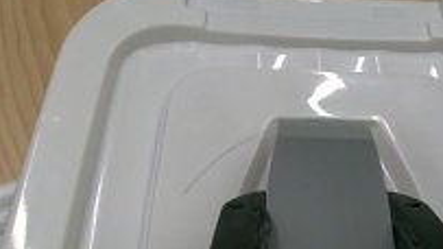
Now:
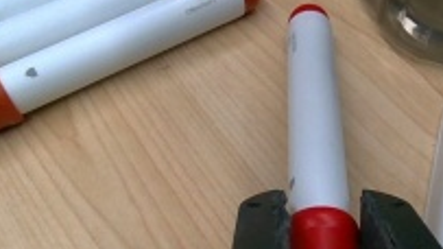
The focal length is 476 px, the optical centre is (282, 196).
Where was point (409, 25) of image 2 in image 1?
out of view
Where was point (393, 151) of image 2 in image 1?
out of view
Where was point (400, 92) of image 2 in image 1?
out of view
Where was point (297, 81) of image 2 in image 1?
out of view
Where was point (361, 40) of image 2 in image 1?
out of view
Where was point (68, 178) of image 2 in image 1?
out of view
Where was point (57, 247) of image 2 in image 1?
out of view
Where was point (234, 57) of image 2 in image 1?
out of view
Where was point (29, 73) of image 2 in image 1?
out of view
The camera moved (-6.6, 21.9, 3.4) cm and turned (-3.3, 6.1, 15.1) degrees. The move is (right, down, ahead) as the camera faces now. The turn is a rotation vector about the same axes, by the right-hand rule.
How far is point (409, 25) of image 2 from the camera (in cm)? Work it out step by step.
In image 1: out of view, so can't triangulate
Estimated depth ≈ 15.3 cm
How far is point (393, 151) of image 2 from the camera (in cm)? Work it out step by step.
In image 1: out of view, so can't triangulate
Estimated depth ≈ 15.0 cm
